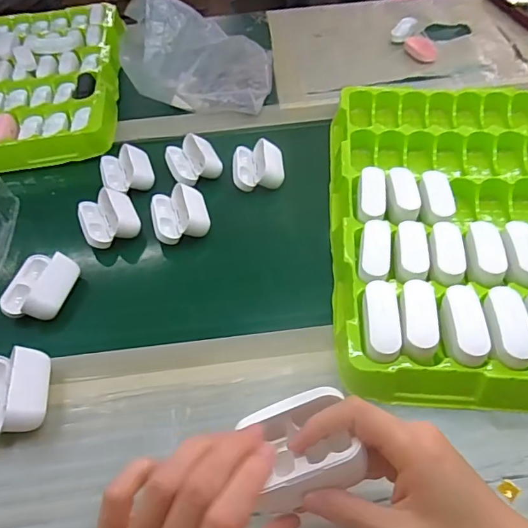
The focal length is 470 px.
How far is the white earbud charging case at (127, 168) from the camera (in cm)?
51.3
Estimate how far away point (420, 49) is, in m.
0.645
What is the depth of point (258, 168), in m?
0.496
